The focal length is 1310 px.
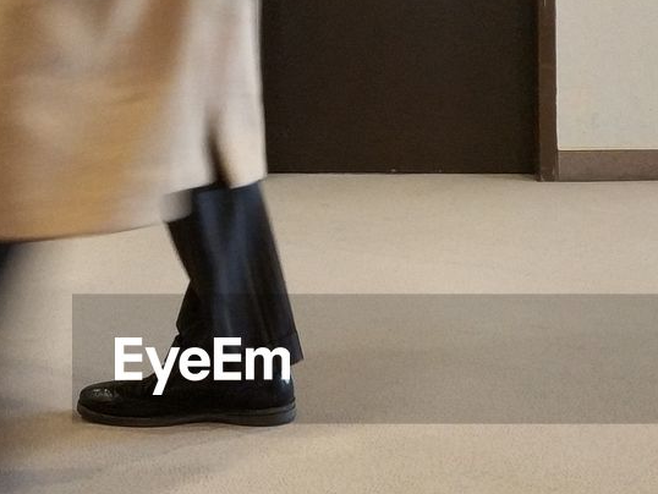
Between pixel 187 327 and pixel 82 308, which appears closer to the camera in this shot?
pixel 187 327

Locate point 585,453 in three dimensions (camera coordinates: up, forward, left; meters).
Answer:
(-0.18, 1.13, -0.22)

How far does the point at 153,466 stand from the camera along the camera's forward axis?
3.59 feet

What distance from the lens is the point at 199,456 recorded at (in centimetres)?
113

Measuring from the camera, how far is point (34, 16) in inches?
35.7

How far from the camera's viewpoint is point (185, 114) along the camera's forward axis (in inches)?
38.6

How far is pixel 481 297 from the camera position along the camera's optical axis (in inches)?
78.0

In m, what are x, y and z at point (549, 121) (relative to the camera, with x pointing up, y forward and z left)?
(0.39, 4.17, -0.69)

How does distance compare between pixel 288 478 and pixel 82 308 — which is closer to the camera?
pixel 288 478

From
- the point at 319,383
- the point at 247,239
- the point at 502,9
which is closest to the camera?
the point at 247,239

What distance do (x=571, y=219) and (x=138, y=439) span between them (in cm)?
202

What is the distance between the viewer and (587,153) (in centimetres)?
417

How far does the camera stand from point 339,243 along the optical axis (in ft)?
8.72

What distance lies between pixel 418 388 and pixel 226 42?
1.63 ft

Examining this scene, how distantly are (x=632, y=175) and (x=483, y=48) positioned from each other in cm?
64

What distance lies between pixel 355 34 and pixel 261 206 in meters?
3.21

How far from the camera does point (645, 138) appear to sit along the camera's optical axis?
419 centimetres

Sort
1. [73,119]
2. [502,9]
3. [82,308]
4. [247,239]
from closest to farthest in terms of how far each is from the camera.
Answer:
1. [73,119]
2. [247,239]
3. [82,308]
4. [502,9]

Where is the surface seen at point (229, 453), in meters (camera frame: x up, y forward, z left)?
(-0.18, 1.14, 0.09)

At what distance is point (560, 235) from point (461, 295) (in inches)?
32.2

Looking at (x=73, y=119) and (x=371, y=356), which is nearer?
(x=73, y=119)

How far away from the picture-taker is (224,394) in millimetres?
1241

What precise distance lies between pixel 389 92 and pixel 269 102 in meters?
0.40
